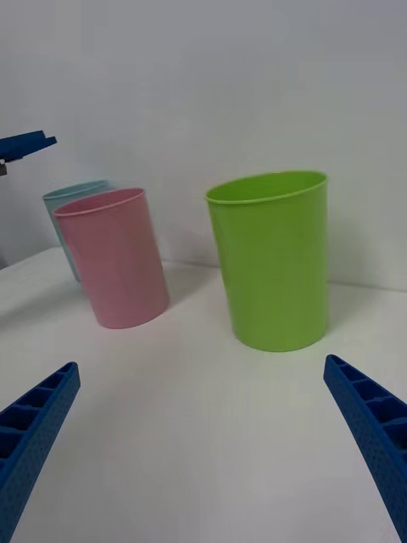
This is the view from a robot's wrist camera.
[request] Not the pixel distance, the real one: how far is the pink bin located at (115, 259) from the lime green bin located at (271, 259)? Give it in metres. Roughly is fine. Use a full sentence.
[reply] As the crow flies, the pink bin located at (115, 259) to the lime green bin located at (271, 259) is 0.27 metres.
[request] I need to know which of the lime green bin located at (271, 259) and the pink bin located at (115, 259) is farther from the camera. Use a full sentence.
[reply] Ranking the lime green bin located at (271, 259) and the pink bin located at (115, 259) by depth, the farther comes out as the pink bin.
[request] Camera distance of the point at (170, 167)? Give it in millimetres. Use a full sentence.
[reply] Measured from the camera, the point at (170, 167) is 683 millimetres away.
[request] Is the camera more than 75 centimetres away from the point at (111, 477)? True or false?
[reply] false
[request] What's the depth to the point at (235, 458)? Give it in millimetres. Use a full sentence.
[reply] The range from the camera to the point at (235, 458) is 339 millimetres.
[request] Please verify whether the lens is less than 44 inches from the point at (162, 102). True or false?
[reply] true
